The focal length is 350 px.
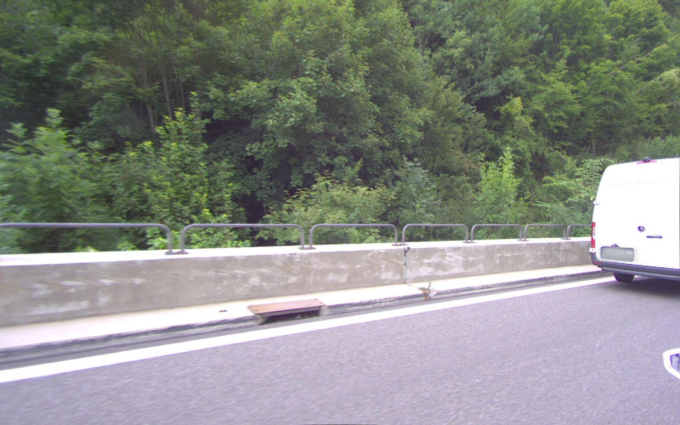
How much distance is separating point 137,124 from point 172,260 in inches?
462

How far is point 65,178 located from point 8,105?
609cm

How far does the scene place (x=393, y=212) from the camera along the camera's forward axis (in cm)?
1422

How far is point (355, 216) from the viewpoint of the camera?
975cm

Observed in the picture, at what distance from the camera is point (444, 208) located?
1510cm

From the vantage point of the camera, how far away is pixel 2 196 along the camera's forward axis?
5867 mm

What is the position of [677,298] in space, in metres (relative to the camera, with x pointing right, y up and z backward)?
(6.25, -1.49, -6.51)

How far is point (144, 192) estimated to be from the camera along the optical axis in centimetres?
1052

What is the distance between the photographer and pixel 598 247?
6.55 metres

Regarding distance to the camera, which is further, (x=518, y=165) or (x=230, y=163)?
(x=518, y=165)

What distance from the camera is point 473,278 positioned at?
720cm

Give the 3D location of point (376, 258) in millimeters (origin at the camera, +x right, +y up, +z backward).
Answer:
(624, -768, -6437)

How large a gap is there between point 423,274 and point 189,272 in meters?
4.40

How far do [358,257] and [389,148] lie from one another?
1044 cm

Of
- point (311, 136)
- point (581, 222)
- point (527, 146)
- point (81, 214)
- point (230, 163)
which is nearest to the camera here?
point (581, 222)

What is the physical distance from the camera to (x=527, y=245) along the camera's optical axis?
891 cm

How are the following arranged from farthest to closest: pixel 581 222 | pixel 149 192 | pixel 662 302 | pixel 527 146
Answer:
pixel 527 146, pixel 149 192, pixel 581 222, pixel 662 302

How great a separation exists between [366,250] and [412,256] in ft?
3.67

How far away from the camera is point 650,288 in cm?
592

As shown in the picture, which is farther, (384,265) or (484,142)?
(484,142)

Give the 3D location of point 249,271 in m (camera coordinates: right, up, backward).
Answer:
(-1.42, -0.83, -5.28)

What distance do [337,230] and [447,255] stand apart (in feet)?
10.2

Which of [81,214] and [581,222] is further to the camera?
[81,214]
